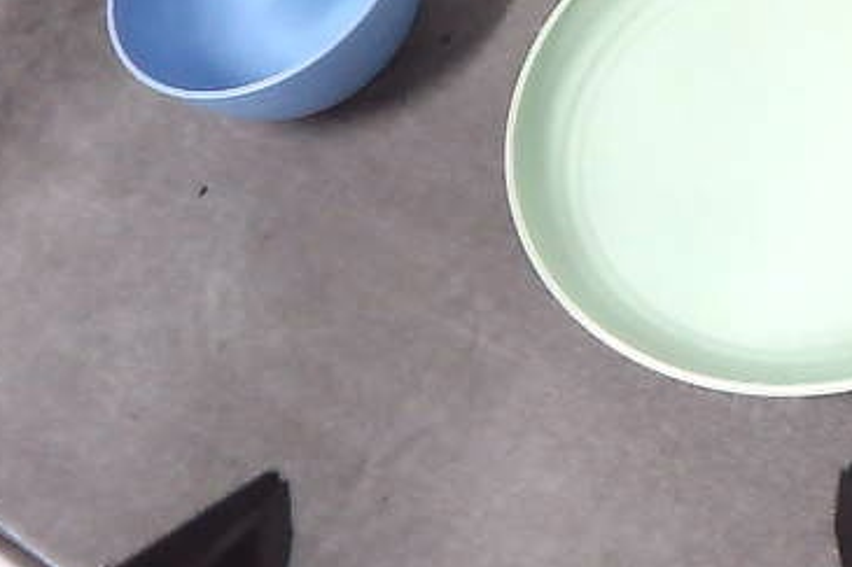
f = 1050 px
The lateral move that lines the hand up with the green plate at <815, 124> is 8.8 cm right.
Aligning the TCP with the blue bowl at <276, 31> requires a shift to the left.
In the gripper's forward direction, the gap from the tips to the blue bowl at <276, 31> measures 36.4 cm.
